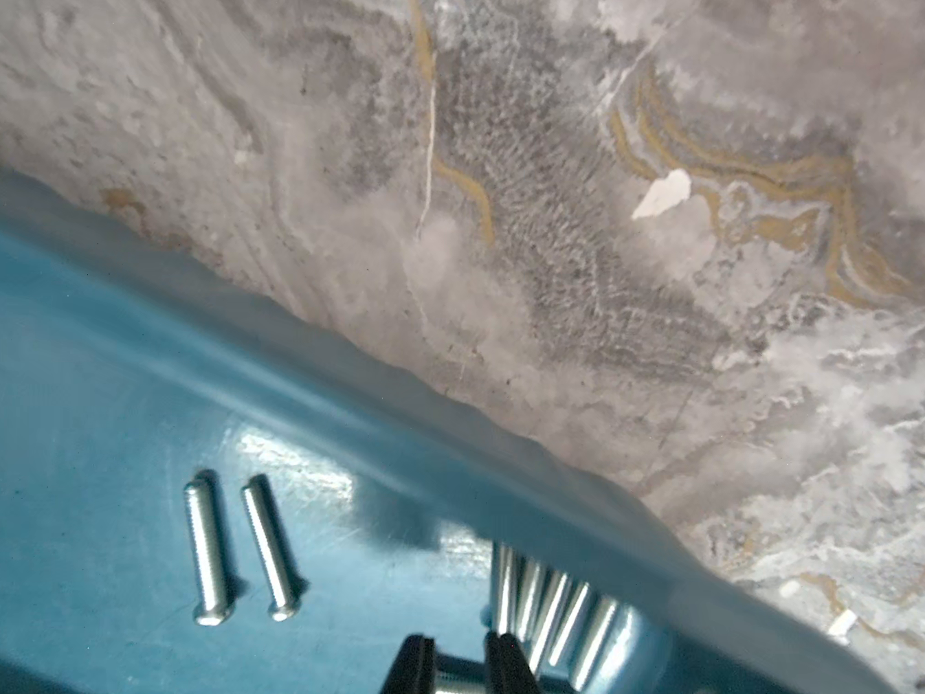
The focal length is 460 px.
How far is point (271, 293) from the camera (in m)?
0.104
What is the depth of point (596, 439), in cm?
11.3
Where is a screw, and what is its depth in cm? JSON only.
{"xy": [259, 490], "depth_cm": 11.3}
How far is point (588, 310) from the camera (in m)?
0.105
